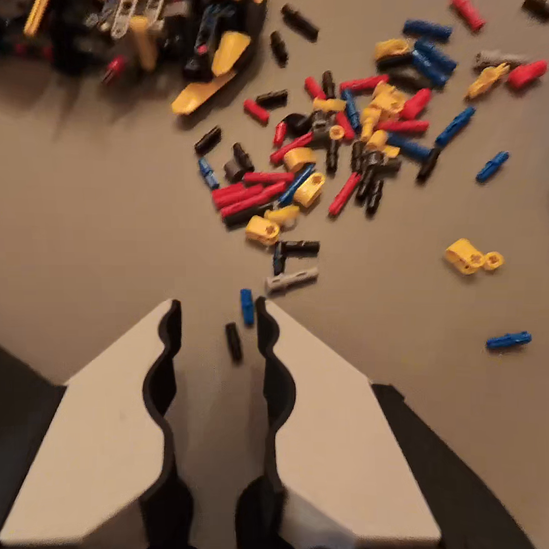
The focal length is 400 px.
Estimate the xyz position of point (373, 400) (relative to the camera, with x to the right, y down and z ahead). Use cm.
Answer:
(2.2, 2.9, 8.9)

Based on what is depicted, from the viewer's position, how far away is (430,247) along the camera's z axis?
0.201 m

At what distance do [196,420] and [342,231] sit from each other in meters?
0.111

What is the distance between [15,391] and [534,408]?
215 millimetres

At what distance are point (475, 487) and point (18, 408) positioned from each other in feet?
0.515

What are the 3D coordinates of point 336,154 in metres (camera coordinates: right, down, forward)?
(0.027, -0.054, 0.212)

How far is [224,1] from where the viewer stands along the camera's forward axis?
219 millimetres

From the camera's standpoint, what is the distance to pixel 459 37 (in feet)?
0.817

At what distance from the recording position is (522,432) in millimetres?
170

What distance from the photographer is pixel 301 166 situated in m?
0.211

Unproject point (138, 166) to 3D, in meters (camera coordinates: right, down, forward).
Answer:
(-0.071, -0.053, 0.209)

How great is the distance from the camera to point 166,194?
204mm

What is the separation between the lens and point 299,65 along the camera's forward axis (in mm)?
238

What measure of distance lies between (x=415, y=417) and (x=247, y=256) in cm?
12.3

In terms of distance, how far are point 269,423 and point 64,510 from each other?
0.110 meters

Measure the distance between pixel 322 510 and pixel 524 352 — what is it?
0.156 metres

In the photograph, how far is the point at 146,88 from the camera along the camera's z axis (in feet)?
0.749

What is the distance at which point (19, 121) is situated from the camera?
216 mm
